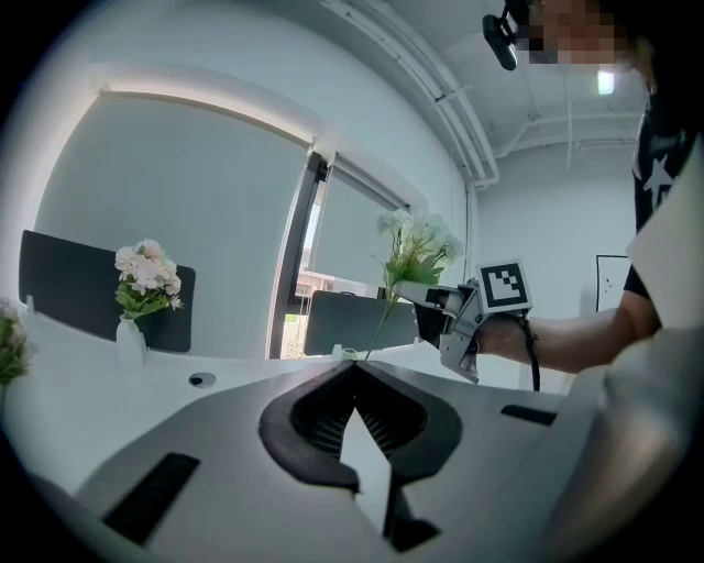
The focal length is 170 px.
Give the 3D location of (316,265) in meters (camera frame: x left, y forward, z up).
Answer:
(0.168, 0.782, 0.075)

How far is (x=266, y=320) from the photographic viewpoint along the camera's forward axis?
0.614 meters

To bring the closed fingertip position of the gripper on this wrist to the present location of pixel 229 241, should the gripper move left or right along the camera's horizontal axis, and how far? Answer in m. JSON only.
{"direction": "left", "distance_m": 0.450}

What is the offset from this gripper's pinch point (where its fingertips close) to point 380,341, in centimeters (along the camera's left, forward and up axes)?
(-12.2, 61.2, -22.0)

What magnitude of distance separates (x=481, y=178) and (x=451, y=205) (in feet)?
2.931

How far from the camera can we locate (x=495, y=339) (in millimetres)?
165

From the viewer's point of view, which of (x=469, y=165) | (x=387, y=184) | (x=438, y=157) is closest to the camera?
(x=387, y=184)

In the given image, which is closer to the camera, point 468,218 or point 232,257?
point 232,257

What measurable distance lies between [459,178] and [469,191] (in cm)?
26.3

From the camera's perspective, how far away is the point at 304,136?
0.643m

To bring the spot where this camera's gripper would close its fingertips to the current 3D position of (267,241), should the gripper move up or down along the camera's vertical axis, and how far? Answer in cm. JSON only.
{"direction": "up", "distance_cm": 21.0}

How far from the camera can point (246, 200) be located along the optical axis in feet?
1.763

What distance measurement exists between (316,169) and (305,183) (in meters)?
0.113

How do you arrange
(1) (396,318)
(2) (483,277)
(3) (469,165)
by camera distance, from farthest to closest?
(3) (469,165) > (1) (396,318) > (2) (483,277)

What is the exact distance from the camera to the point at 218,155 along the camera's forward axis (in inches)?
17.39

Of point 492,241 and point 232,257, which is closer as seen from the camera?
point 232,257

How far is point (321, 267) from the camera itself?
31.53 inches

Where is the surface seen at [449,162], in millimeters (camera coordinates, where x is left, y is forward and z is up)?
(-1052, 1405, 1282)

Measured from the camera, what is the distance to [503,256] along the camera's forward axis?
5.134 feet

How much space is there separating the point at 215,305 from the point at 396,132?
1.378 metres

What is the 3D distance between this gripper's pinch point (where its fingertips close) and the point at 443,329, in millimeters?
173

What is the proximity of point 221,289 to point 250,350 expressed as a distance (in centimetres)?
26.1

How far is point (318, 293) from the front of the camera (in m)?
0.540

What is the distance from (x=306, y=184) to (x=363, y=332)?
0.773 metres

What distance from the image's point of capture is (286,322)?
29.74 inches

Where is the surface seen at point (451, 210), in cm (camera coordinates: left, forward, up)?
(-95.7, 137.8, 67.8)

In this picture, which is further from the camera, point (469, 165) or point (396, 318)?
point (469, 165)
